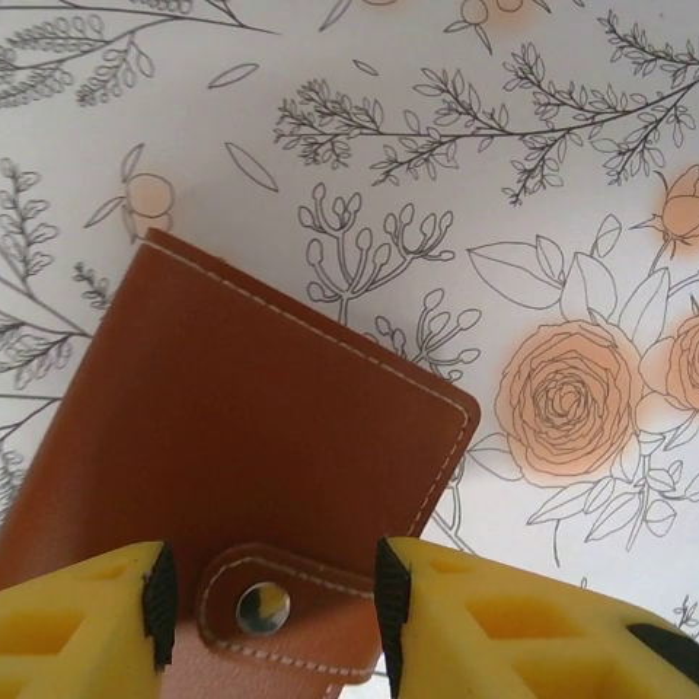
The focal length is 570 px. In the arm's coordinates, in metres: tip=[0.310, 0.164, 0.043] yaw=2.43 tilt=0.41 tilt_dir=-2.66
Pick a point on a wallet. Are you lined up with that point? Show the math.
Wallet: pixel (238, 437)
Where the gripper would land: (271, 548)
Gap right in the picture ≈ -0.006 m
Gap up in the picture ≈ 0.020 m
Picture right, in the arm's axes = (cos(yaw), sin(yaw)) = (cos(2.43), sin(2.43)) = (-0.757, 0.653)
Picture up, in the arm's axes = (-sin(yaw), cos(yaw)) = (-0.653, -0.757)
Move = gap right × picture right + gap up × picture up = -0.006 × (-0.757, 0.653) + 0.020 × (-0.653, -0.757) = (-0.009, -0.019) m
Goal = tip + move = (0.310, 0.164) + (-0.009, -0.019) = (0.301, 0.145) m
Length of the move = √((-0.009)² + (-0.019)²) = 0.021 m
Lined up (within 0.02 m)? 0.021 ≥ 0.02, so no
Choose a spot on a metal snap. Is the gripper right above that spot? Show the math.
Metal snap: pixel (262, 609)
Where the gripper would land: (271, 548)
Gap right in the picture ≈ -0.001 m
Gap up in the picture ≈ -0.011 m
Picture right, in the arm's axes = (cos(yaw), sin(yaw)) = (cos(2.43), sin(2.43)) = (-0.757, 0.653)
Picture up, in the arm's axes = (-sin(yaw), cos(yaw)) = (-0.653, -0.757)
Move = gap right × picture right + gap up × picture up = -0.001 × (-0.757, 0.653) + (-0.011) × (-0.653, -0.757) = (0.008, 0.008) m
Goal = tip + move = (0.310, 0.164) + (0.008, 0.008) = (0.318, 0.172) m
Length of the move = √(0.008² + 0.008²) = 0.011 m
Lined up (within 0.02 m)? 0.011 < 0.02, so yes
